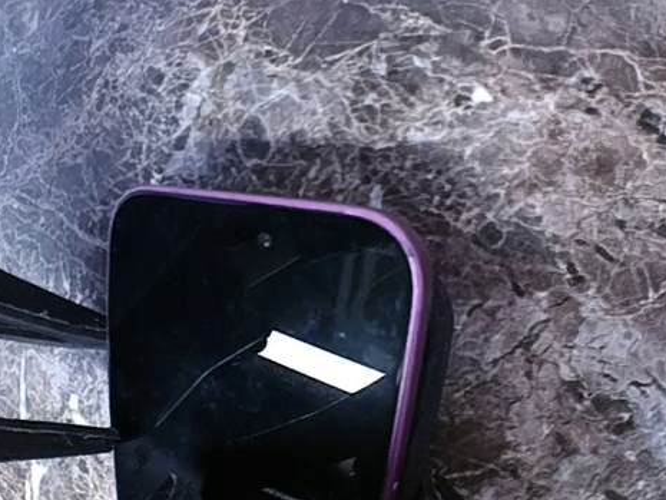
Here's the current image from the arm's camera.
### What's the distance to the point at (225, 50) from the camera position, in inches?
4.5 inches from the camera.

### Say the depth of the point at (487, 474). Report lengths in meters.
Roughly 0.092 meters from the viewpoint.

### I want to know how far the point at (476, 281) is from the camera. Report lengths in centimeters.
Approximately 9.3 centimeters.

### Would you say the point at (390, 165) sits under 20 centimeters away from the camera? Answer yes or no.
yes

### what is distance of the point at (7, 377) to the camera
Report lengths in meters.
Its depth is about 0.155 meters.

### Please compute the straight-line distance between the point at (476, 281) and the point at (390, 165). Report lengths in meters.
They're about 0.029 meters apart.

